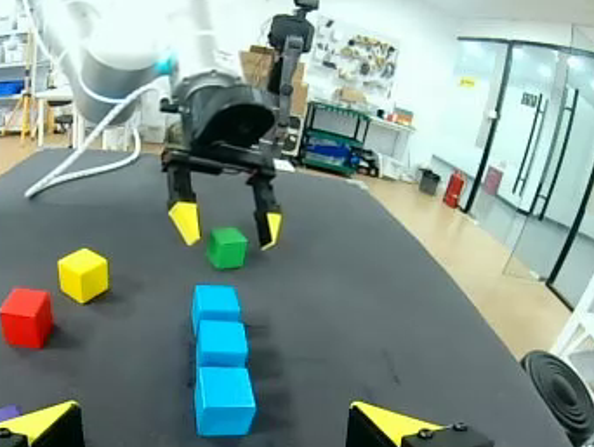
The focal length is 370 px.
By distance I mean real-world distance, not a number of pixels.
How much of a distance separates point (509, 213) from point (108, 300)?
14.209 feet

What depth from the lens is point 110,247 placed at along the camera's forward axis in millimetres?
337

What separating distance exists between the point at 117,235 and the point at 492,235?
13.751 feet

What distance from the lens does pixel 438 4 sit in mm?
4024

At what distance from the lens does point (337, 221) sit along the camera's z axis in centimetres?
55.7

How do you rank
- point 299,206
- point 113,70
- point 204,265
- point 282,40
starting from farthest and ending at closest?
point 282,40
point 299,206
point 113,70
point 204,265

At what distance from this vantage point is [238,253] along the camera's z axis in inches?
14.11

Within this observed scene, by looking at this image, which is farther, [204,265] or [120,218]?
[120,218]

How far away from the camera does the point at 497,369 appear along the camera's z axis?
0.314 metres

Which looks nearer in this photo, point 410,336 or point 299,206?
point 410,336

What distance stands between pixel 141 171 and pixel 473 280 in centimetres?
249.5

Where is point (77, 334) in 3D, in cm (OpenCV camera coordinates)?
(-15.7, 7.8, 22.1)

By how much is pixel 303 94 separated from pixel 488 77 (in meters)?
2.460

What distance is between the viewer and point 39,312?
194 mm

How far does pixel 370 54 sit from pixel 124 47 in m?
4.564

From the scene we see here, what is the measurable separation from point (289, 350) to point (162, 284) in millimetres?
127

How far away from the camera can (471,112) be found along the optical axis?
4350 mm

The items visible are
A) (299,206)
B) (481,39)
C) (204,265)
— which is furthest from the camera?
(481,39)

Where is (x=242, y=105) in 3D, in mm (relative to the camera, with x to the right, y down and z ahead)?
(-50, -119, 352)

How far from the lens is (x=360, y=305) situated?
358mm

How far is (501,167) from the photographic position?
3.903 meters

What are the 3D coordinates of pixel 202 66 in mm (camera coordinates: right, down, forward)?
(-104, -191, 402)

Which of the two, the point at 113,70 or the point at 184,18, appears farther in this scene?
the point at 184,18
